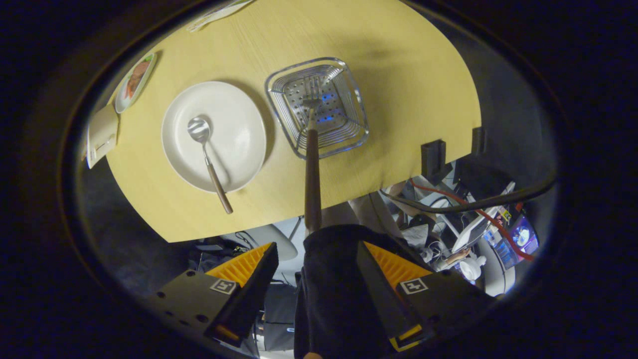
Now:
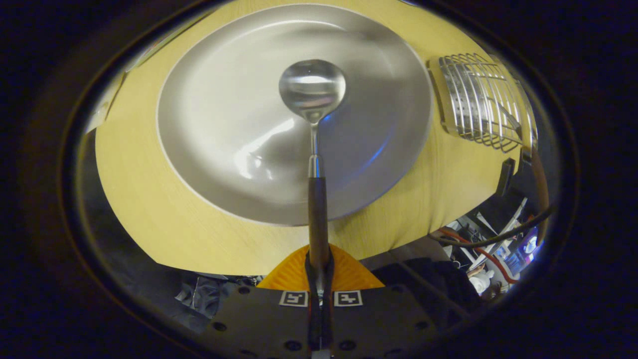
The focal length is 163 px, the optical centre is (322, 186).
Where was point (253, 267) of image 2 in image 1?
[215, 224]
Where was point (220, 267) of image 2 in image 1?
[199, 227]
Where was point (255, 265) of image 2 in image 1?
[216, 222]
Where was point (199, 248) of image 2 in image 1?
[187, 214]
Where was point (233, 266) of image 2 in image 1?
[205, 225]
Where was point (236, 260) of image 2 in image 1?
[206, 220]
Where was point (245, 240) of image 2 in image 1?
[206, 204]
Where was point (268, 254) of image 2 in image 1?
[218, 213]
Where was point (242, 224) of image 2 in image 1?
[202, 195]
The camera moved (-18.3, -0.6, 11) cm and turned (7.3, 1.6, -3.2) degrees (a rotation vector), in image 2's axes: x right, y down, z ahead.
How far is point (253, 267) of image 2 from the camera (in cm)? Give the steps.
Same point in image 1: (215, 224)
Lens distortion: too large to triangulate
Estimated depth ≈ 21.0 cm
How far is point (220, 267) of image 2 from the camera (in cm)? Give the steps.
Same point in image 1: (199, 227)
Lens distortion: too large to triangulate
Estimated depth ≈ 21.0 cm
